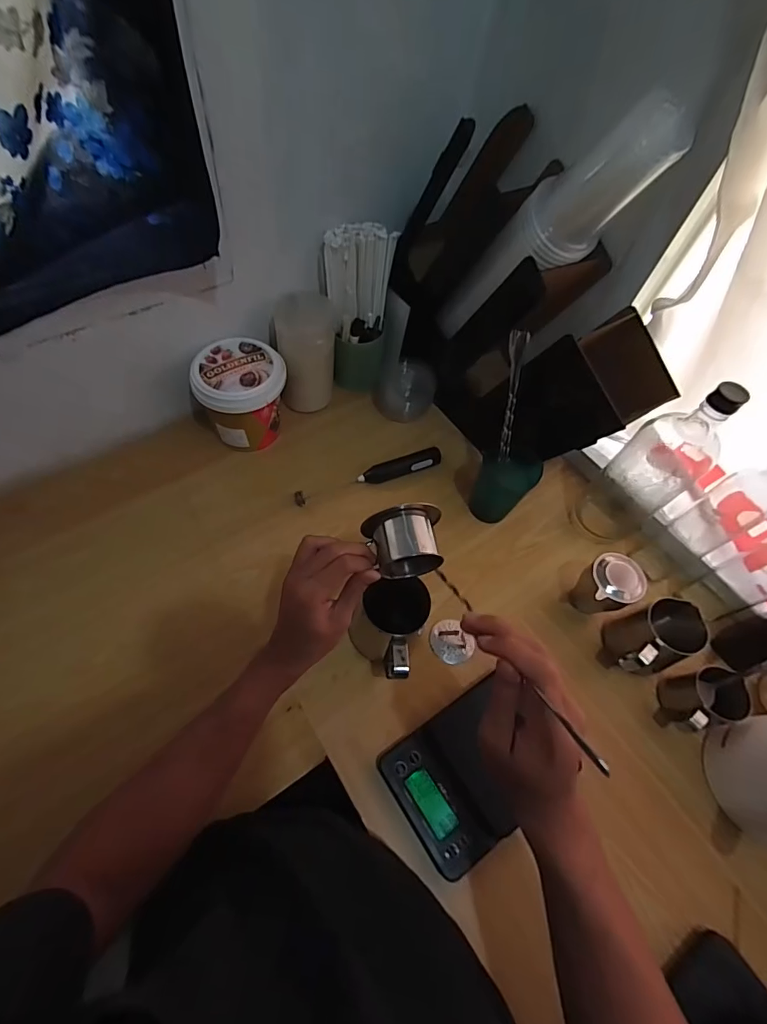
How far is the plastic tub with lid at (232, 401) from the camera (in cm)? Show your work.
Opposite edges: (239, 337), (239, 450)
Actual span ≈ 17.4 cm
Apparent span = 450 − 337 = 113 px
Focal length ≈ 450 px
Distance from the camera = focal length × actual span ÷ apparent span = 450 × 17.4 ÷ 113 = 69.3 cm
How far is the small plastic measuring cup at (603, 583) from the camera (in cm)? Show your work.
Opposite edges: (569, 590), (647, 590)
Actual span ≈ 10.1 cm
Apparent span = 647 − 569 = 78 px
Distance from the camera = focal length × actual span ÷ apparent span = 450 × 10.1 ÷ 78 = 58.3 cm
